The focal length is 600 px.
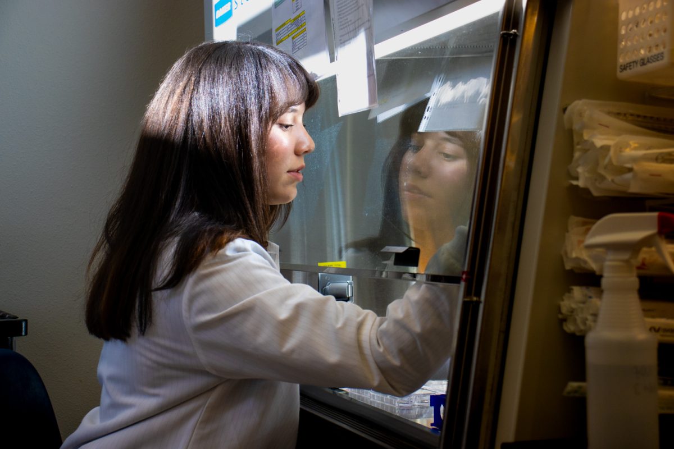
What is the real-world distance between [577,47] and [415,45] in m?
0.38

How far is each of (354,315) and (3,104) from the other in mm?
1838

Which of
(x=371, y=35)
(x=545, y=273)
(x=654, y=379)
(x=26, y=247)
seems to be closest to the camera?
(x=654, y=379)

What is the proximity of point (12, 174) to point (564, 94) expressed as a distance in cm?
199

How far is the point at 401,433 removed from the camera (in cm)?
104

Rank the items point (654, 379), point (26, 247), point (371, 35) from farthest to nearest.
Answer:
1. point (26, 247)
2. point (371, 35)
3. point (654, 379)

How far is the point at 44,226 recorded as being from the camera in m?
2.17

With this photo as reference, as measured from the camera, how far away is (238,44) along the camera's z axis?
45.4 inches

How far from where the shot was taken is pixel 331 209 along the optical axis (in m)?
1.32

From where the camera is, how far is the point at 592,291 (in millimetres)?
715

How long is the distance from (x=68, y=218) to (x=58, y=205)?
2.3 inches

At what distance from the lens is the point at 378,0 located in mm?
1142

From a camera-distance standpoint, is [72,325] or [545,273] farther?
[72,325]

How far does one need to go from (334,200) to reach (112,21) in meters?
1.47

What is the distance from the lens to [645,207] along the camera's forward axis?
77 cm

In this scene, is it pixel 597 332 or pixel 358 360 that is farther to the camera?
pixel 358 360

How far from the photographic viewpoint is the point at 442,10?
1009mm

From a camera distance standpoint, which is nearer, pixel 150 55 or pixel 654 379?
pixel 654 379

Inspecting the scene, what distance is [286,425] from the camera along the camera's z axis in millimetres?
1040

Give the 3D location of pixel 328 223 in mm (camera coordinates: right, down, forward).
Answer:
(-19, -2, 1333)

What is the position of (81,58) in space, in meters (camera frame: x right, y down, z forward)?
(-0.95, -0.61, 2.23)

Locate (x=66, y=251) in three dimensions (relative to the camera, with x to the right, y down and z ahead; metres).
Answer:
(-0.98, 0.10, 2.20)

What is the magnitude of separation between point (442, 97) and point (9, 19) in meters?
1.84
